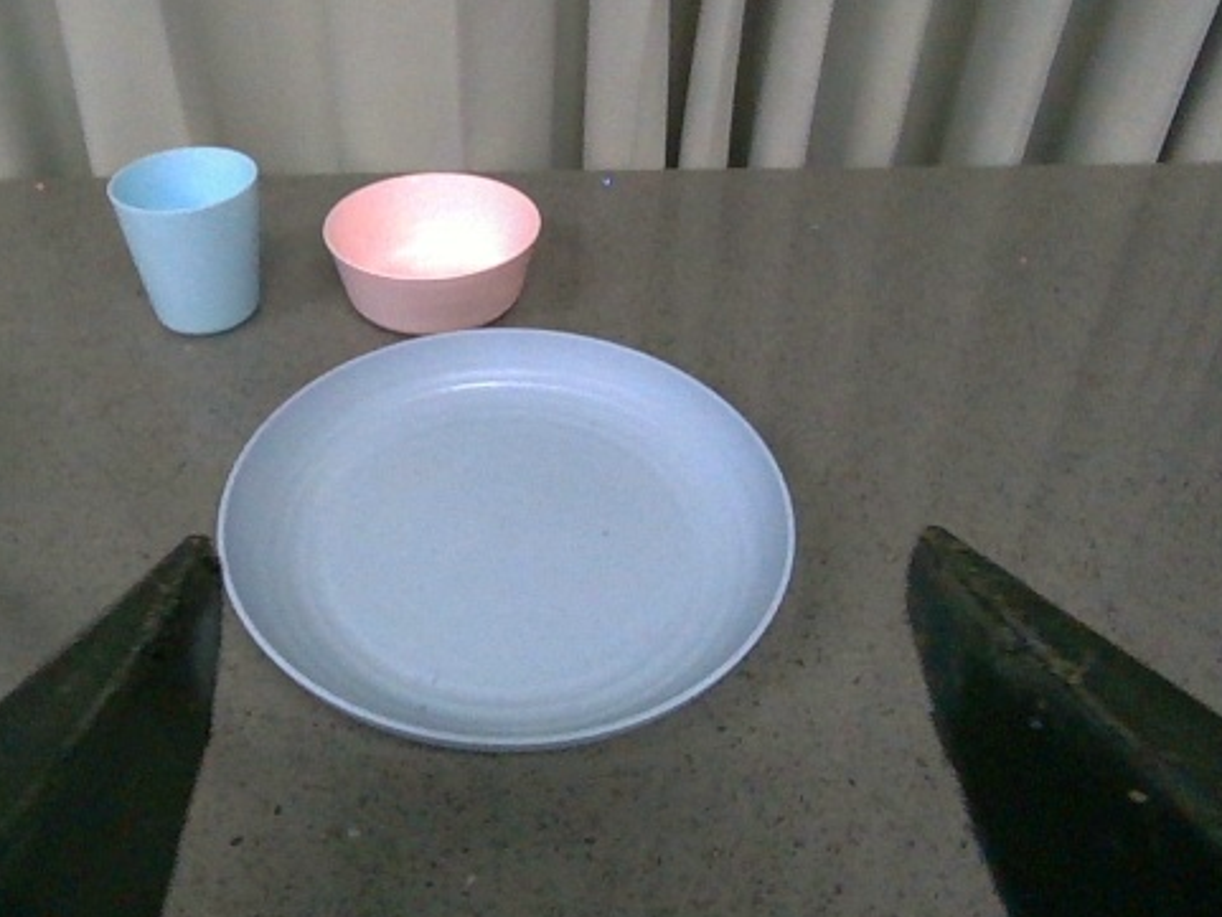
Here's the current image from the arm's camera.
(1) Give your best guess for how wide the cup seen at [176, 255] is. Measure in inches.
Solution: Around 2.6 in
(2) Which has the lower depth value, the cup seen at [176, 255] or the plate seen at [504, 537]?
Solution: The plate
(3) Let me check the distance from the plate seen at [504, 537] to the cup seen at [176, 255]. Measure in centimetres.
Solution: Around 22.9 cm
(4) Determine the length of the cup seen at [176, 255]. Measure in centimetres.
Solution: Around 10.5 cm
